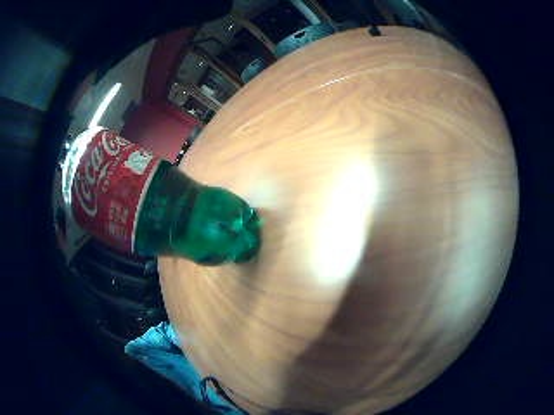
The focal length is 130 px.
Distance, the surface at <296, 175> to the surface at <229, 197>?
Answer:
5.8 centimetres.
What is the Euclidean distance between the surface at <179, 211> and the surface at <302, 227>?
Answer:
8.1 centimetres.
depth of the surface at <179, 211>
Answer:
6.8 centimetres.
